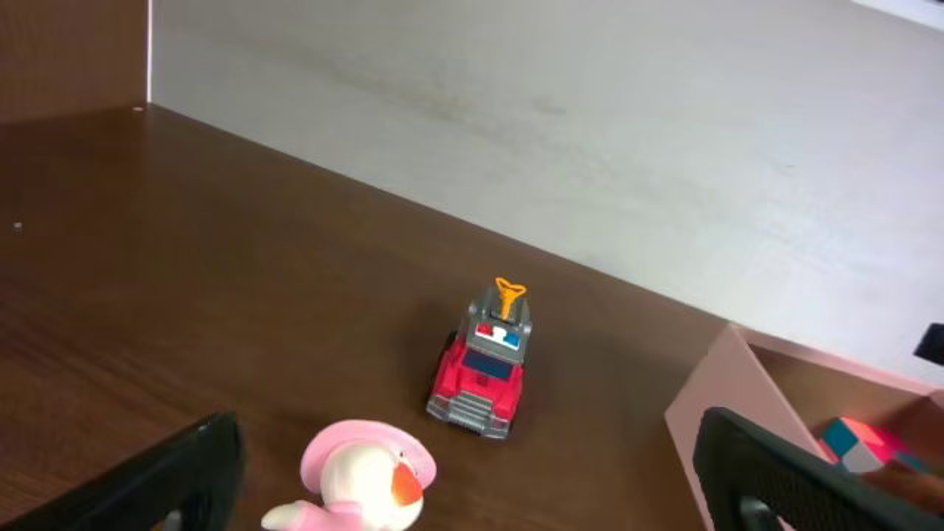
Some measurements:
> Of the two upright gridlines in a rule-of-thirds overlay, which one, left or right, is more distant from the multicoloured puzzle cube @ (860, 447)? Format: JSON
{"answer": "left"}
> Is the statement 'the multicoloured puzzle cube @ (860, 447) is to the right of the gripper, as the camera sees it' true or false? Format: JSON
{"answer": "true"}
